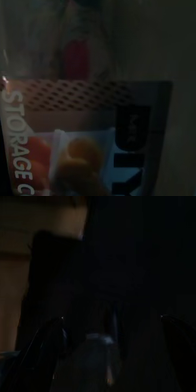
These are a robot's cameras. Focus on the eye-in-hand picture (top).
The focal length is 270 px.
The distance from the camera to the spot at x=111, y=115 is 6 centimeters.
The camera sees the spot at x=59, y=95 at a depth of 6 centimeters.
In camera coordinates, the spot at x=149, y=105 has a depth of 6 centimeters.
From where the picture was taken, the spot at x=82, y=150 is about 6 centimeters away.
The estimated depth of the spot at x=111, y=179 from the camera is 7 centimeters.
The z-distance from the camera to the spot at x=73, y=191 is 7 centimeters.
From where the picture was taken, the spot at x=56, y=160 is about 6 centimeters away.
